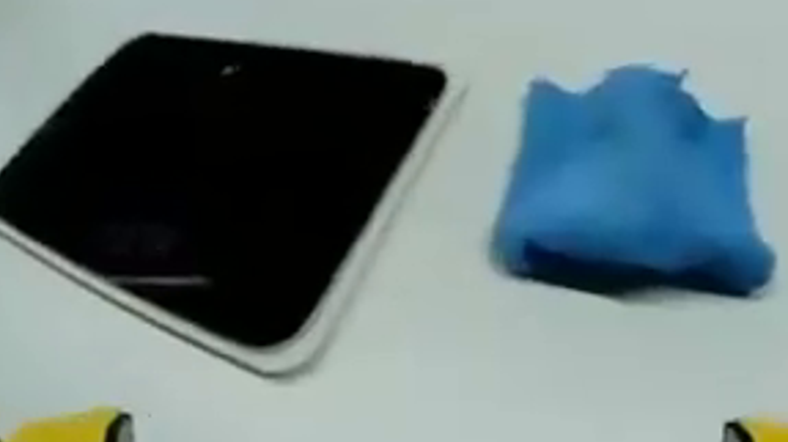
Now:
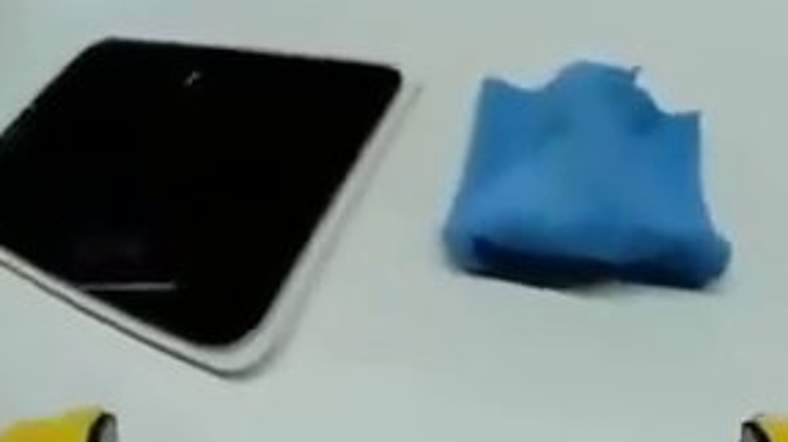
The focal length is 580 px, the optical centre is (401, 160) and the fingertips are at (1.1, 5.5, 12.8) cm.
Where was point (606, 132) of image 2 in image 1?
[655, 136]
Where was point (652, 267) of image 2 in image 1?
[699, 274]
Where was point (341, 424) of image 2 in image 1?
[384, 425]
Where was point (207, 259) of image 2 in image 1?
[250, 256]
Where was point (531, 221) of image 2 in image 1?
[582, 224]
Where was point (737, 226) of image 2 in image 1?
[780, 234]
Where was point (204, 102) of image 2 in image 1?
[244, 98]
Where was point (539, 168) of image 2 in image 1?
[589, 172]
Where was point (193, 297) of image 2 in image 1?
[236, 296]
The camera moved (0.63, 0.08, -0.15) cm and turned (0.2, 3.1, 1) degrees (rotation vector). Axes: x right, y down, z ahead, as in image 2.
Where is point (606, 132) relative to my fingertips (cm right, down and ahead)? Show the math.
In image 1: (655, 136)
Lens distortion: too large to triangulate
Depth ≈ 20.5 cm
Right of the camera ≈ 7.6 cm
Down from the camera ≈ -1.0 cm
Offset = (right, down, depth) - fingertips = (7.6, -1.0, 20.5) - (1.1, 5.5, 12.8) = (6.5, -6.5, 7.7) cm
Between the fingers? no
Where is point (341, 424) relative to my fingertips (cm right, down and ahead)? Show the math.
In image 1: (384, 425)
Lens distortion: too large to triangulate
Depth ≈ 16.5 cm
Right of the camera ≈ -1.9 cm
Down from the camera ≈ 8.1 cm
Offset = (right, down, depth) - fingertips = (-1.9, 8.1, 16.5) - (1.1, 5.5, 12.8) = (-3.0, 2.6, 3.7) cm
Between the fingers? no
